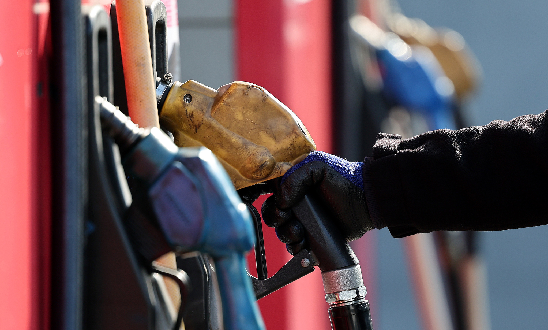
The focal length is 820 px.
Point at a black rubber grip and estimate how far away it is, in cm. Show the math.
Pixel: (323, 236)
Edge pixels: (301, 200), (343, 266)
Apparent span = √((343 - 301)² + (266 - 200)²) = 78 px
Physical span ≈ 7.4 cm
Distance = focal length × physical span / apparent span = 820 × 7.4 / 78 = 77.8 cm
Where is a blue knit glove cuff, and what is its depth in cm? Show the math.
Pixel: (336, 165)
Edge pixels: (290, 168), (363, 171)
Apparent span = √((363 - 290)² + (171 - 168)²) = 73 px
Physical span ≈ 7.5 cm
Distance = focal length × physical span / apparent span = 820 × 7.5 / 73 = 84.2 cm
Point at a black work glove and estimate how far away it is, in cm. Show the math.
Pixel: (328, 192)
Edge pixels: (262, 217), (362, 184)
Apparent span = √((362 - 262)² + (217 - 184)²) = 105 px
Physical span ≈ 10.7 cm
Distance = focal length × physical span / apparent span = 820 × 10.7 / 105 = 83.6 cm
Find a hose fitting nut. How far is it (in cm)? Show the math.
Pixel: (346, 295)
Edge pixels: (325, 299), (366, 290)
Apparent span = √((366 - 325)² + (299 - 290)²) = 42 px
Physical span ≈ 3.9 cm
Distance = focal length × physical span / apparent span = 820 × 3.9 / 42 = 76.1 cm
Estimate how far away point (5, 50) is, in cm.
56.0
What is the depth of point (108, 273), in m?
0.58
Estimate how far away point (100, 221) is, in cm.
58.1
